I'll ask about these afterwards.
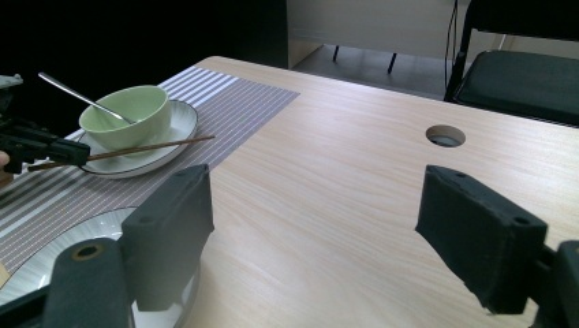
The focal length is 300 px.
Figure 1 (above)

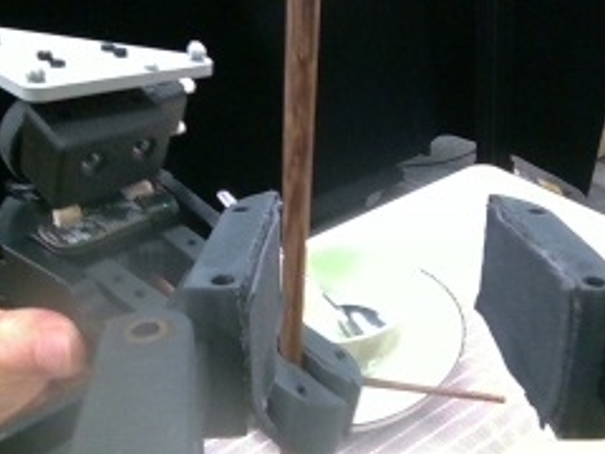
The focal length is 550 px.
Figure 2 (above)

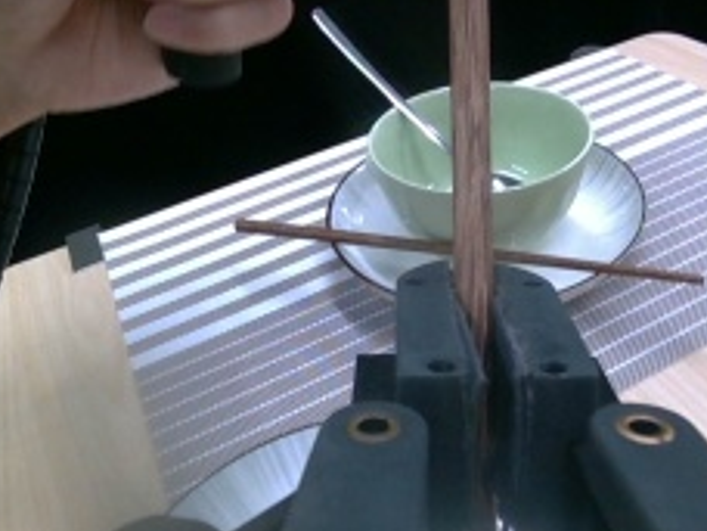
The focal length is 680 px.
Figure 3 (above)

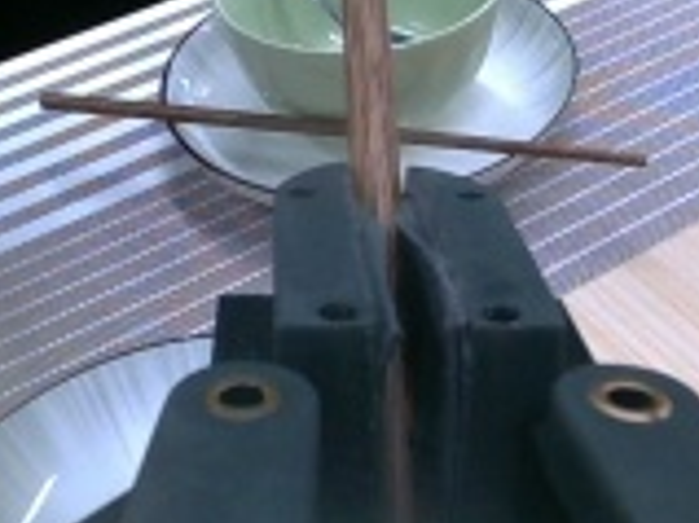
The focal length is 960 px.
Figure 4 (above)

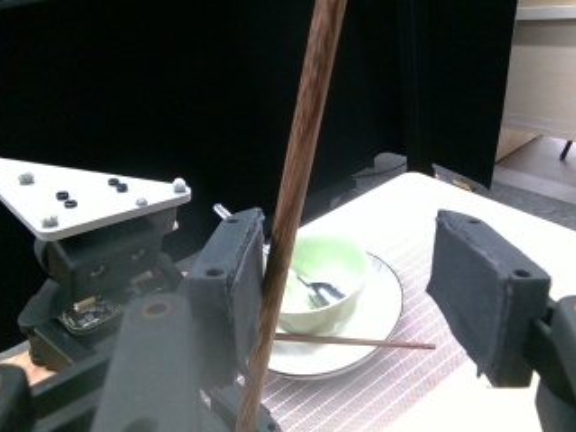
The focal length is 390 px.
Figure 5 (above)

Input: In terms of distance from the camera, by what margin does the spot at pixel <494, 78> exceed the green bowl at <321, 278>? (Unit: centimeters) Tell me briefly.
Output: by 79.8 cm
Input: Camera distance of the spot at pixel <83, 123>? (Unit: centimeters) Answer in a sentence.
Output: The spot at pixel <83, 123> sits about 112.1 cm away.
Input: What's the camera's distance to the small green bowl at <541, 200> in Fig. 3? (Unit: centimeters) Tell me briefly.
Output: Depth: 32.4 cm.
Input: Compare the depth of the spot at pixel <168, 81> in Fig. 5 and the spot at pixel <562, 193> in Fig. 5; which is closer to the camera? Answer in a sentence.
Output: It looks like the spot at pixel <168, 81> in Fig. 5 is nearer.
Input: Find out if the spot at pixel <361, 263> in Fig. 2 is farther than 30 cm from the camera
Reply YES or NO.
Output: YES
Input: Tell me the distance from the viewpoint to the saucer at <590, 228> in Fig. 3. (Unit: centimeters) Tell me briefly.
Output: About 38.7 cm.
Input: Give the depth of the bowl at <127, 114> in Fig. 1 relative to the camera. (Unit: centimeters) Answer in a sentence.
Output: I'd estimate 46.2 cm.
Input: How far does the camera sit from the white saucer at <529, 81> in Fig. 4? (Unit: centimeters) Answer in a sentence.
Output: It's about 42.6 cm away.
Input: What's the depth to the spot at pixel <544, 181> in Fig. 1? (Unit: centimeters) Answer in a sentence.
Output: The camera is 32.7 cm from the spot at pixel <544, 181> in Fig. 1.
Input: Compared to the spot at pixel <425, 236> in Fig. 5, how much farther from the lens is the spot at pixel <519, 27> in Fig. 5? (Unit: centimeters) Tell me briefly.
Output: Looks like 91.5 cm.
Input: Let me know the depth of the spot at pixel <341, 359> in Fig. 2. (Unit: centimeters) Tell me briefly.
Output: Looks like 15.9 cm.
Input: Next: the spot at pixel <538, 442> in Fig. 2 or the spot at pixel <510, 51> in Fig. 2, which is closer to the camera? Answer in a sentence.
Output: The nearer one is the spot at pixel <538, 442> in Fig. 2.
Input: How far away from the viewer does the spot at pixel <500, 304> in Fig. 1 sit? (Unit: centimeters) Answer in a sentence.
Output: I'd estimate 7.1 cm.
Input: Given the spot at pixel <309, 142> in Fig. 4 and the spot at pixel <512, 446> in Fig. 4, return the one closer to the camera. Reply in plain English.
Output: The spot at pixel <512, 446> in Fig. 4, by the look of it.
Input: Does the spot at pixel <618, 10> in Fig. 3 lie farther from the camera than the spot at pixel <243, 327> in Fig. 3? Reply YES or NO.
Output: YES
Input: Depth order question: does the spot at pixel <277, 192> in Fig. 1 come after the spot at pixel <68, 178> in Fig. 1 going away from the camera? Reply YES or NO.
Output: NO
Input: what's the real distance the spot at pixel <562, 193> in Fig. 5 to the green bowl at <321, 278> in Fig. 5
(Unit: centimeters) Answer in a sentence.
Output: I get 159.7 cm.
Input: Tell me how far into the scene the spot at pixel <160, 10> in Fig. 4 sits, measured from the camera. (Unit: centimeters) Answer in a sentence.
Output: It's about 53.3 cm away.
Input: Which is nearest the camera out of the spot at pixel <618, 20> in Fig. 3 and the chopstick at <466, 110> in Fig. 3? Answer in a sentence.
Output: The chopstick at <466, 110> in Fig. 3 sits closer.
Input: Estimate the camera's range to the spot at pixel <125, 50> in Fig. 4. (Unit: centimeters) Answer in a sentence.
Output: The camera is 50.5 cm from the spot at pixel <125, 50> in Fig. 4.
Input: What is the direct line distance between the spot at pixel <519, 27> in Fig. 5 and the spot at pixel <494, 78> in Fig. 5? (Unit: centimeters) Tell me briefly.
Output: approx 37.7 cm
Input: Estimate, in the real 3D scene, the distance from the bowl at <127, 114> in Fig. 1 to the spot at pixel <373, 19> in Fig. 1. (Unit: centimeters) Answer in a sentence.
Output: The distance is about 142.0 cm.
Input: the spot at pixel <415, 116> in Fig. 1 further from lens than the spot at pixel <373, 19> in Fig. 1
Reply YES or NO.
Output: NO
